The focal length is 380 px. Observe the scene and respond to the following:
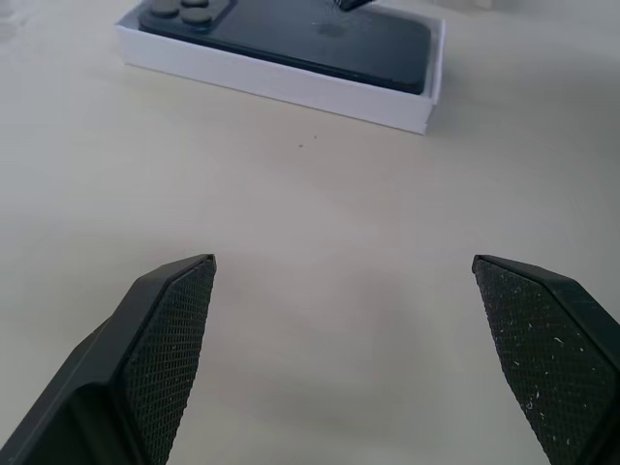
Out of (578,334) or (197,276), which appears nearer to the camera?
(578,334)

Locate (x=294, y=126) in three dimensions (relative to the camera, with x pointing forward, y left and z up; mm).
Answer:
(211, 8, 60)

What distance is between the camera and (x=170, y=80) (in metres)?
0.222

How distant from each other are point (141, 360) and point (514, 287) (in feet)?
0.249

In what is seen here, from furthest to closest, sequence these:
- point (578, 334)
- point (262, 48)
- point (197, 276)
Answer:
point (262, 48), point (197, 276), point (578, 334)

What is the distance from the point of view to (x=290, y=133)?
0.681 ft

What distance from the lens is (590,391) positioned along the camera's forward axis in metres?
0.060

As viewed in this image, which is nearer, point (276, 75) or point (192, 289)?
point (192, 289)

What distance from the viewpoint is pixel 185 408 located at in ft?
0.256

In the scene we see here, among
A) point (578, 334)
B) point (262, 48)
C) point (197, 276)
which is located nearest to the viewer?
point (578, 334)

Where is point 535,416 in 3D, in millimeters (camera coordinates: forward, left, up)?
(75, -45, -36)

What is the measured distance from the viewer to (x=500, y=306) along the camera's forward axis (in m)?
0.090

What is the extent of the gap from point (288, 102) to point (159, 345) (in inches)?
7.02

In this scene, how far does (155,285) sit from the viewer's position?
73mm

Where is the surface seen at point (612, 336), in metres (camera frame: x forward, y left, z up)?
(0.062, -0.049, -0.017)

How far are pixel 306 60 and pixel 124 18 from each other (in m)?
0.105

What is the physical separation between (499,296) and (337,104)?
152 mm

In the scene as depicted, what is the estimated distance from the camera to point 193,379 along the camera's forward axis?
0.084m

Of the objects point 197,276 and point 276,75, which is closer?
point 197,276

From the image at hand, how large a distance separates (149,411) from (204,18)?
0.205m

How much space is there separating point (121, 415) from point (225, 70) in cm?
19.3

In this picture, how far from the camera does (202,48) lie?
0.199 m

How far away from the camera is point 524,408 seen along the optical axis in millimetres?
79
